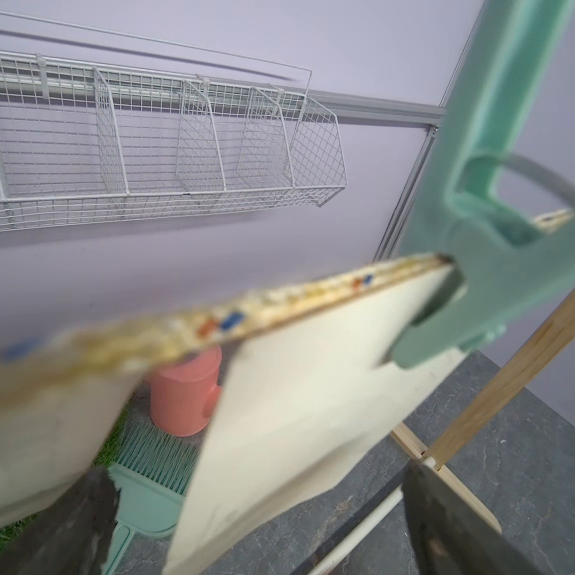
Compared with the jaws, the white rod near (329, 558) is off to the right.
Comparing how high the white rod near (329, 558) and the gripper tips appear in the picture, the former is lower.
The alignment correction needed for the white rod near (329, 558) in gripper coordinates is 9.1 cm to the right and 35.0 cm down.
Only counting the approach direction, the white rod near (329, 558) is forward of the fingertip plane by 16.1 cm.
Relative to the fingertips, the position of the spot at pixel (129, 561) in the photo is lower.
